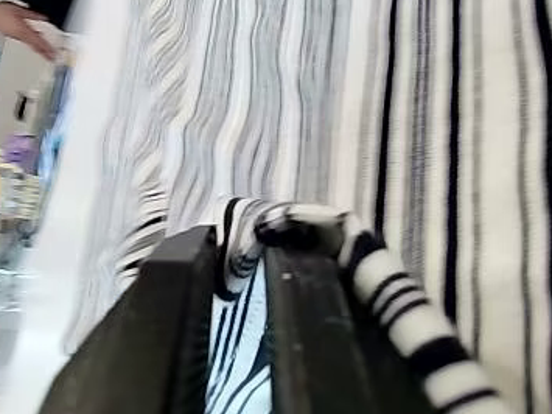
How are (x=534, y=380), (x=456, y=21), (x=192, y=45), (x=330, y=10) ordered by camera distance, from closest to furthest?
(x=534, y=380), (x=456, y=21), (x=330, y=10), (x=192, y=45)

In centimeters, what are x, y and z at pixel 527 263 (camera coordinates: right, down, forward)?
(4.7, 1.1, 9.0)

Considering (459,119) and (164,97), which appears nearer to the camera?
(459,119)

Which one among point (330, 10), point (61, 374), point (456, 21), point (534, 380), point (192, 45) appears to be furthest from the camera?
point (192, 45)

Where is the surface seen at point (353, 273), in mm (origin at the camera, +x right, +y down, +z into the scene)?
(15, 13, 89)

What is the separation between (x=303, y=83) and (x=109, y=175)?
0.784 ft

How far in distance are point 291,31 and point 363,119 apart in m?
0.06

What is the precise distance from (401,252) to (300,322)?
0.05 meters

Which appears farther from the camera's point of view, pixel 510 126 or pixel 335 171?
pixel 335 171

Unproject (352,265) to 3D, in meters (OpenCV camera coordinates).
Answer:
(0.015, 0.011, 0.091)

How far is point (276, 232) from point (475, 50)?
0.06 m

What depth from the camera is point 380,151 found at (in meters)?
0.13

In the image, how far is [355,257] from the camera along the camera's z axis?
9.1 centimetres

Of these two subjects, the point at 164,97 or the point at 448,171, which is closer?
the point at 448,171

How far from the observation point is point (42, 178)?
0.85 metres

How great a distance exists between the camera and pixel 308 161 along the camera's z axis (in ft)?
0.50

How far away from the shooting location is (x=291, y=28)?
0.587 feet

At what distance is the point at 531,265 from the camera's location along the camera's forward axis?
0.09 metres

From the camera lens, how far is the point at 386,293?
0.08 m

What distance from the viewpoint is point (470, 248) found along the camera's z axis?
9.9 cm

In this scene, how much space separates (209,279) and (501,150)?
66 millimetres

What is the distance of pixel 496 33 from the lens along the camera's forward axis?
10.8 cm
